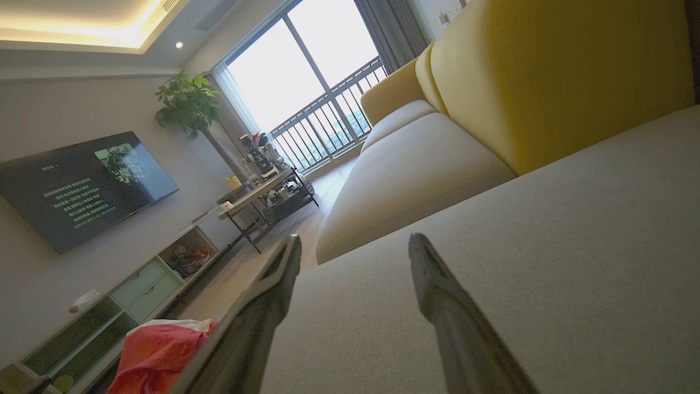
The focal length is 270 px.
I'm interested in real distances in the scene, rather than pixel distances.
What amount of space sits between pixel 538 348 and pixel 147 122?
3470mm

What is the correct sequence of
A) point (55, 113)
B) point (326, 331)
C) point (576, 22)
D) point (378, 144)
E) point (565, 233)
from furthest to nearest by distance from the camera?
1. point (55, 113)
2. point (378, 144)
3. point (576, 22)
4. point (326, 331)
5. point (565, 233)

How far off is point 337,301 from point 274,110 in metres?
3.810

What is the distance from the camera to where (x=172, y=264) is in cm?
226.0

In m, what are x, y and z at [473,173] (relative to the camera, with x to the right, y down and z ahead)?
(0.294, -0.053, 0.638)

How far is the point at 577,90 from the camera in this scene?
18.37 inches

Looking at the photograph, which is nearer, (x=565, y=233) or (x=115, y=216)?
(x=565, y=233)

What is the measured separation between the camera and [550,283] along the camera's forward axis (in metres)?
0.239

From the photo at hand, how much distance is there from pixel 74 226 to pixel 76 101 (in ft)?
3.856

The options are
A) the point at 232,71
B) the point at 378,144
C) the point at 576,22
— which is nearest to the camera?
the point at 576,22

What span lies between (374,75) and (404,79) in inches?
43.54

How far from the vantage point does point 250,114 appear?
3730 millimetres

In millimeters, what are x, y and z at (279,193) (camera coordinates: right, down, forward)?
(-770, -23, 3006)

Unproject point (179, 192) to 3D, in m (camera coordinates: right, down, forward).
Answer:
(-1.710, -0.032, 2.702)

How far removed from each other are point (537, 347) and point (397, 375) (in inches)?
4.68

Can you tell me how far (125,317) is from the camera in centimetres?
171.0

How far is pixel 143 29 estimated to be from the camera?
2544 mm

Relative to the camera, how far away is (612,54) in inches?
16.80

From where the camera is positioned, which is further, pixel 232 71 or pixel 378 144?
pixel 232 71

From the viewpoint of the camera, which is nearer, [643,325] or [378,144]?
[643,325]

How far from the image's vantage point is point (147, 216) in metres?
2.336

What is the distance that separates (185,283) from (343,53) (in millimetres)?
3065

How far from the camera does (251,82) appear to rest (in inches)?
145.57
